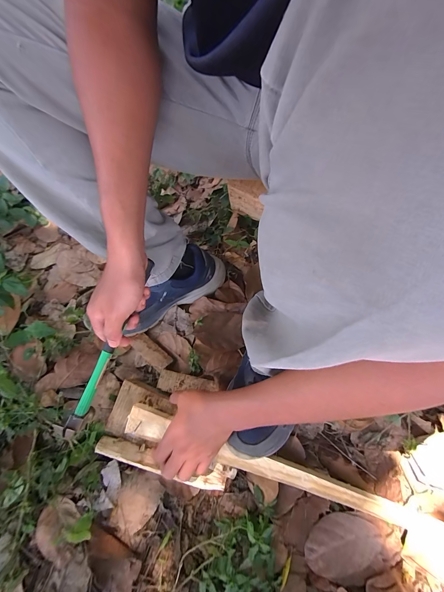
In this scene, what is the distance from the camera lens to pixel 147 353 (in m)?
0.498

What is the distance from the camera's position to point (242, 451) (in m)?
0.350

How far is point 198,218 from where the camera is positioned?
64.1 centimetres

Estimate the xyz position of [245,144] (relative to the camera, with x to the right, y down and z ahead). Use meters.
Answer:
(0.033, -0.213, 0.365)

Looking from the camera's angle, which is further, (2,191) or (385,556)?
(2,191)

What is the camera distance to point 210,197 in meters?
0.656

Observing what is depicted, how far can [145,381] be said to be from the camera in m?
0.488

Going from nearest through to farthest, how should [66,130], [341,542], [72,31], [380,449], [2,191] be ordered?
[72,31] < [66,130] < [341,542] < [380,449] < [2,191]

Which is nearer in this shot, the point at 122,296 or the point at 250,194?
the point at 122,296

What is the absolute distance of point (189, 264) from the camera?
0.484 metres

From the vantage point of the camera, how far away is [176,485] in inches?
16.32

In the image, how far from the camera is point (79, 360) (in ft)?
1.584

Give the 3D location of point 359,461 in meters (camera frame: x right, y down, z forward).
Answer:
(0.209, 0.250, 0.393)

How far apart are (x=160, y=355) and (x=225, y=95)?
42.7 cm

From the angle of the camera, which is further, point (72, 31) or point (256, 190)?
point (256, 190)

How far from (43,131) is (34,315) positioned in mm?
387

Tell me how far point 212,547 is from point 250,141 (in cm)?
55.2

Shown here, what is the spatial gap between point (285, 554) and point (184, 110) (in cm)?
63.0

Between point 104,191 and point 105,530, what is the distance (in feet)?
1.551

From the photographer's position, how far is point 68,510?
404mm

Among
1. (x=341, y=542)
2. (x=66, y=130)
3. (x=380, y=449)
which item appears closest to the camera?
(x=66, y=130)

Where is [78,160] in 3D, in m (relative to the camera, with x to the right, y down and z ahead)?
(-0.193, -0.182, 0.349)

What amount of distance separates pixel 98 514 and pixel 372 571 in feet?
1.310
